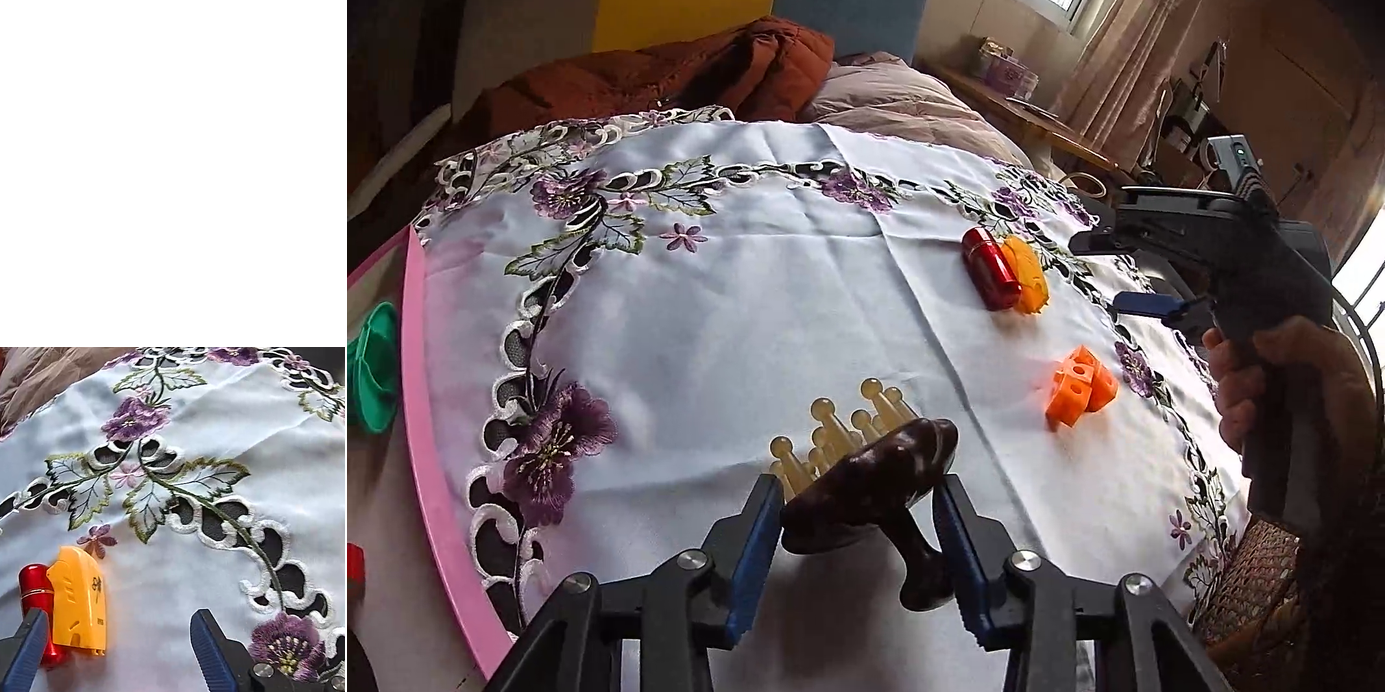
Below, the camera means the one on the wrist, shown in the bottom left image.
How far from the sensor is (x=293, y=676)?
0.424ft

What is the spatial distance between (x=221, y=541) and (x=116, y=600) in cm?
7.8

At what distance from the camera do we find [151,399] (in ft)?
0.870

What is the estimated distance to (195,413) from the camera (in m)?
0.242

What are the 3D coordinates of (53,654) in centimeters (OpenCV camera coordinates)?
(-7.0, 8.2, 14.6)

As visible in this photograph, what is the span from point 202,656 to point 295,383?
263 mm

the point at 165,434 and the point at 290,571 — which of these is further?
the point at 165,434

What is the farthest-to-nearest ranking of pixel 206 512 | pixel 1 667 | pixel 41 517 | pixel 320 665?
pixel 41 517, pixel 206 512, pixel 320 665, pixel 1 667

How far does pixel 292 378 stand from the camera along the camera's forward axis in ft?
0.814

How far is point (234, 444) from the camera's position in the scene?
216 millimetres

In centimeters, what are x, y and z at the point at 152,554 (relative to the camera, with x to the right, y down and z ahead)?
(-1.3, 2.3, 18.7)

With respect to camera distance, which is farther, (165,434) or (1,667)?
(165,434)

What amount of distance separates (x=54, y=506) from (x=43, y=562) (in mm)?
50

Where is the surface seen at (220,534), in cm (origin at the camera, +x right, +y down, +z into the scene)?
(3.2, 1.0, 18.4)

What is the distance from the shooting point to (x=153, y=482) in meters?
0.214

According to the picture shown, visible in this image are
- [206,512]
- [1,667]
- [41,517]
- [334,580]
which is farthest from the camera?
[41,517]

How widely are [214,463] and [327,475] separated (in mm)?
89

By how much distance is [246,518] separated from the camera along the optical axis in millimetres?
185

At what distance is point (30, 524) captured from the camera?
0.218 meters

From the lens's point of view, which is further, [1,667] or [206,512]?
[206,512]

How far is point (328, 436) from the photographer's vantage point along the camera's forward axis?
20.3 centimetres

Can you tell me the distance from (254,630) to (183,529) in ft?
0.267

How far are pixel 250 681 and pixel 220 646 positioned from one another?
0.064 ft
